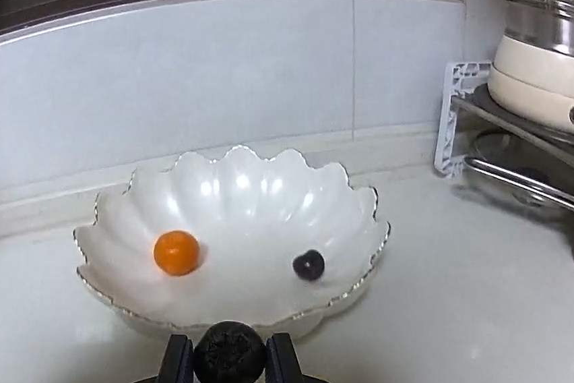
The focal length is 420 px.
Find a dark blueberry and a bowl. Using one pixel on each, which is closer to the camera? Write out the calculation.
Dark blueberry: pixel (231, 352), depth ≈ 11.2 cm
Bowl: pixel (254, 212), depth ≈ 47.1 cm
Depths: 11.2 < 47.1
Answer: dark blueberry
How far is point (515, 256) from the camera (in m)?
0.38
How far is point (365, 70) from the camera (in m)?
0.49
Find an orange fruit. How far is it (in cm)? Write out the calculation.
Pixel: (175, 249)
Edge pixels: (153, 253), (199, 253)
Span in the image = 199 - 153 = 46 px
Physical span ≈ 4.3 cm
Distance = focal length * physical span / span in the image = 420 * 4.3 / 46 = 39.3 cm
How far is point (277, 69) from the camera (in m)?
0.48
